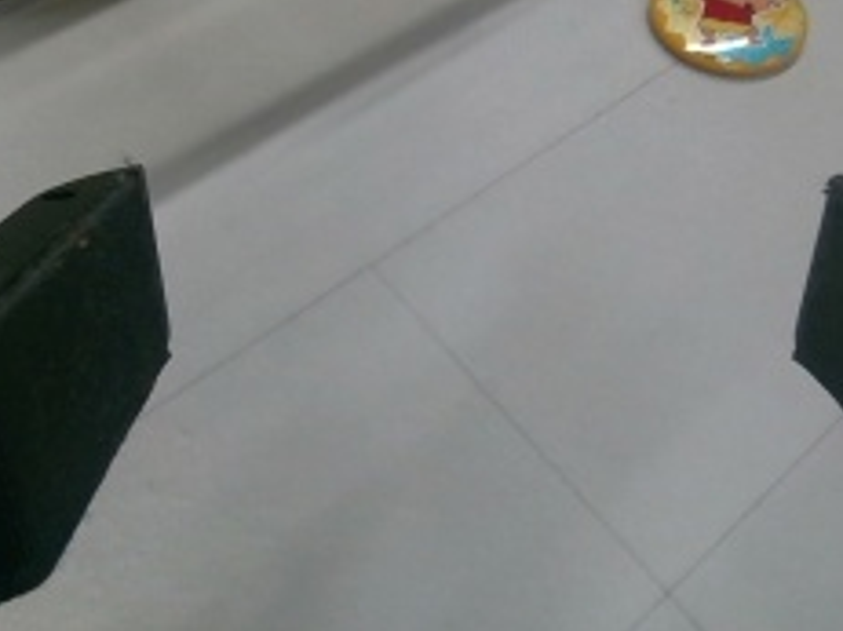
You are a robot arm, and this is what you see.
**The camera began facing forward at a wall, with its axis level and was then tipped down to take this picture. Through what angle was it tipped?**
62°

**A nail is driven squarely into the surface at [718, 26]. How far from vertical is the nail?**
5°

